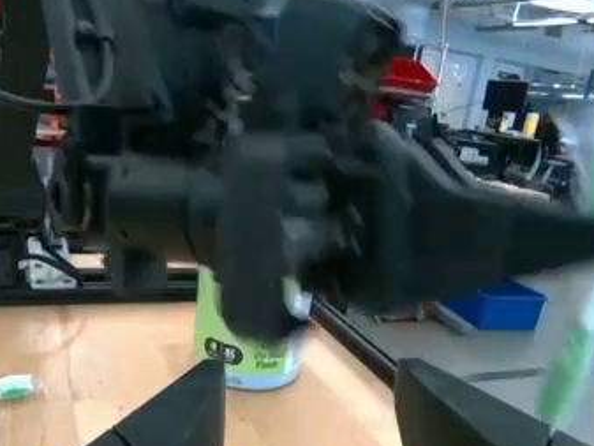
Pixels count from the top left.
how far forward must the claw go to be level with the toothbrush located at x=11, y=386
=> 30.9 cm.
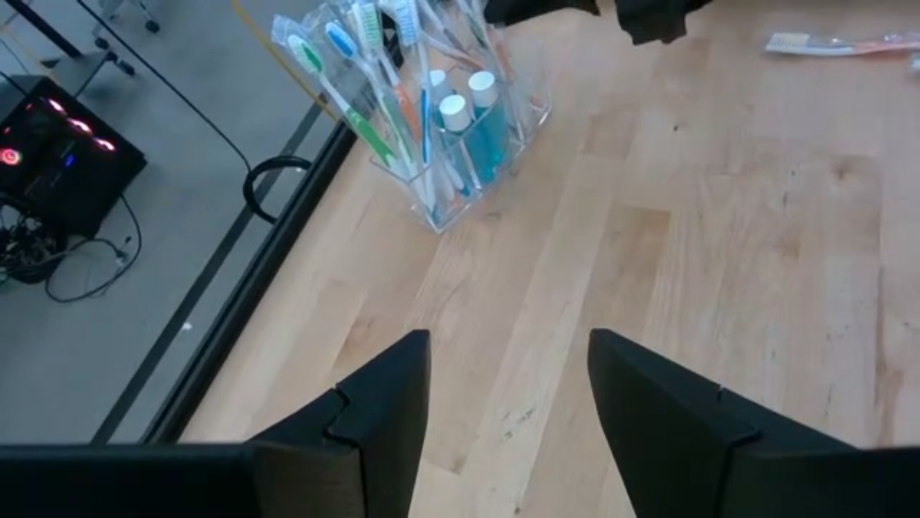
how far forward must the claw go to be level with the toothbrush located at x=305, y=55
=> 26.3 cm.
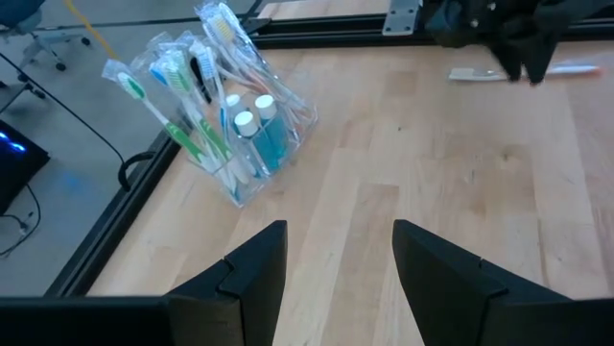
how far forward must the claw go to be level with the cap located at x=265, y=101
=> 27.9 cm.
